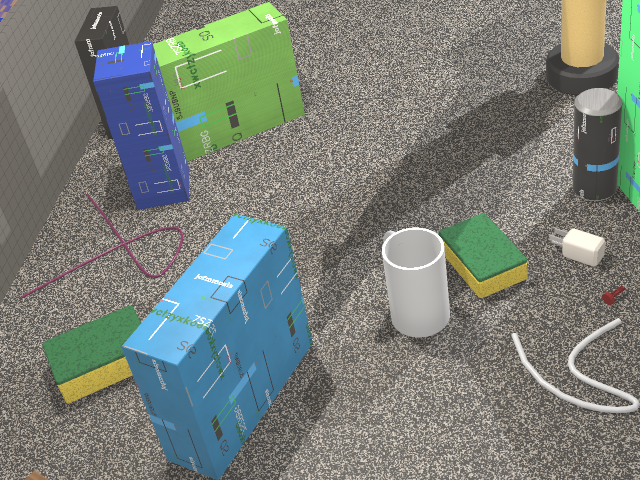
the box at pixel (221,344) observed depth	950 mm.
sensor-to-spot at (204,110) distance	1381 mm.
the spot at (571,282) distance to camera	1137 mm.
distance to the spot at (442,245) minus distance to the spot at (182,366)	163 mm.
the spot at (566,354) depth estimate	1061 mm.
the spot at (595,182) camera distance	1208 mm.
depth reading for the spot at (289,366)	1086 mm.
